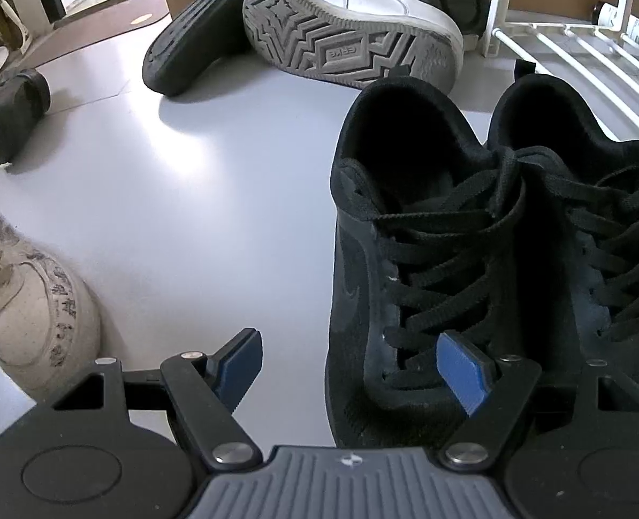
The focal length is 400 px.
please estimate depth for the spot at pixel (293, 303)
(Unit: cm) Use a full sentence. The distance from the camera to the spot at pixel (293, 303) is 27.5 cm.
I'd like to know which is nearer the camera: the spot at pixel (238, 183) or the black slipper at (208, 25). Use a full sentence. Looking at the spot at pixel (238, 183) and the black slipper at (208, 25), what sits nearer the lens is the spot at pixel (238, 183).
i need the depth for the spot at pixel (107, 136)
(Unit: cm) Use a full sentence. The image puts the spot at pixel (107, 136) at a depth of 44.8 cm.
